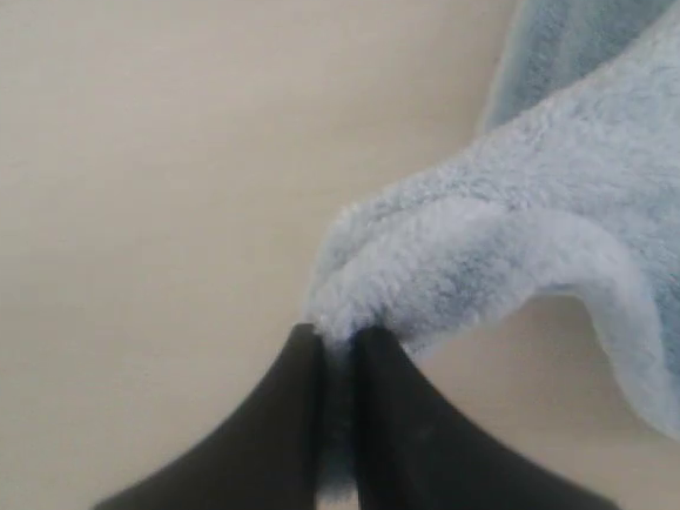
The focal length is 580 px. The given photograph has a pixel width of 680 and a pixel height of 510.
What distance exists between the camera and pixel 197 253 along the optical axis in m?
0.26

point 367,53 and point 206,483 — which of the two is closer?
point 206,483

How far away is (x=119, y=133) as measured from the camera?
27.5 cm

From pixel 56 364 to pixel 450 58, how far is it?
23.7 centimetres

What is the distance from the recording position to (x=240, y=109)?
0.828 feet

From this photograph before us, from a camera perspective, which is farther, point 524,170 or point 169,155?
point 169,155

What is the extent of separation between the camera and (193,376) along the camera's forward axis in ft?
0.88

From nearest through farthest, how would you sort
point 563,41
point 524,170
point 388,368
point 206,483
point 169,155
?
point 206,483 → point 388,368 → point 524,170 → point 563,41 → point 169,155

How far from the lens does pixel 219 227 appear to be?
259 mm

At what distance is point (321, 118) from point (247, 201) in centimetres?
4.9

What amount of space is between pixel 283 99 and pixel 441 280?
0.14 meters

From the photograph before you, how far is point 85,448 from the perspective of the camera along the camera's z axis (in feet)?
0.95

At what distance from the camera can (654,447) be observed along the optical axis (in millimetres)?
204

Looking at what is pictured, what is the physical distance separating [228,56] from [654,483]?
23.5cm

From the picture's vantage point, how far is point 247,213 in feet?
0.83

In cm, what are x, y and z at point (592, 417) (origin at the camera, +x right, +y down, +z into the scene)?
(9.1, 5.8, 21.2)

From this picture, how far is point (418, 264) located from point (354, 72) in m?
0.13

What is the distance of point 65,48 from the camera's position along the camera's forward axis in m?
0.28

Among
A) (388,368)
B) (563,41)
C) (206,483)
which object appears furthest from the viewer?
(563,41)

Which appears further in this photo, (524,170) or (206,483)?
(524,170)

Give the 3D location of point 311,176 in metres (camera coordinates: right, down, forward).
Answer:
(-0.012, -0.033, 0.243)

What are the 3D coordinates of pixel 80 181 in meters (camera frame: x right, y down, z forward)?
(-0.127, -0.036, 0.284)

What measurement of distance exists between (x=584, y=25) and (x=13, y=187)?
27.5 cm
